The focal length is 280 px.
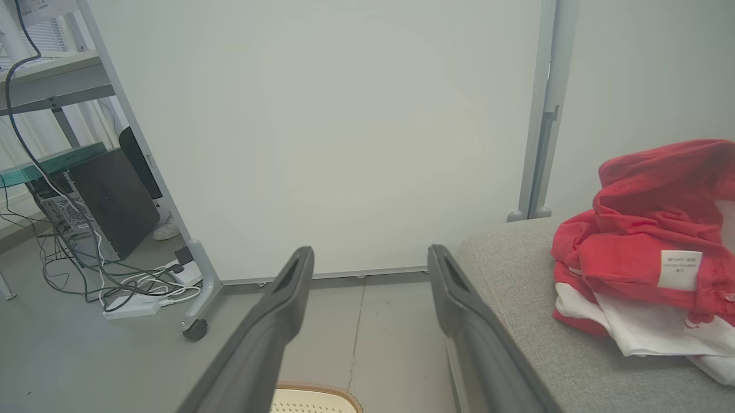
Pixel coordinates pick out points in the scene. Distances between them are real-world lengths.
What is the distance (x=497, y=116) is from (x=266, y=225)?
0.683 meters

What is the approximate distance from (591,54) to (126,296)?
1.594 metres

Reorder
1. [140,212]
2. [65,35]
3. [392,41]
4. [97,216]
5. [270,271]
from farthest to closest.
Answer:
1. [65,35]
2. [140,212]
3. [97,216]
4. [270,271]
5. [392,41]

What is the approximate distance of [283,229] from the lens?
83.4cm

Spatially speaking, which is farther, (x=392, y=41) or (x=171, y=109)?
(x=171, y=109)

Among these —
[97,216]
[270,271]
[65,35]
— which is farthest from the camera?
[65,35]

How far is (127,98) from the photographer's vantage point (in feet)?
2.190

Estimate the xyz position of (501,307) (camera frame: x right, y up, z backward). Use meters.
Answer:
(0.168, -0.096, -0.351)

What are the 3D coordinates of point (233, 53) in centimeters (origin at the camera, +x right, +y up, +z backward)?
(-30.0, 39.7, -61.5)

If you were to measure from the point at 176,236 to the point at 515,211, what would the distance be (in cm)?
164.1

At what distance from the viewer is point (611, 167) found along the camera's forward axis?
270 millimetres

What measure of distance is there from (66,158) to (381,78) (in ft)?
4.759

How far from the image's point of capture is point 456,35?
1.920ft

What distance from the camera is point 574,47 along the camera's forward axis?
0.585m

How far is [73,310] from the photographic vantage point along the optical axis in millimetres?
1030

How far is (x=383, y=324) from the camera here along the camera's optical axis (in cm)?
79.9

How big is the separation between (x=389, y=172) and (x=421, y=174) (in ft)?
0.274

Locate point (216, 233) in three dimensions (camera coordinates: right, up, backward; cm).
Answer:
(-46.3, -0.7, -85.0)

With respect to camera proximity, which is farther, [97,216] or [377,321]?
[97,216]

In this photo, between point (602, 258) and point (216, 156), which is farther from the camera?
point (216, 156)

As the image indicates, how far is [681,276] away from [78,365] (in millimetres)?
1291

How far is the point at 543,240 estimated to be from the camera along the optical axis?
431 mm

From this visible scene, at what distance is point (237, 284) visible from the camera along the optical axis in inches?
41.32
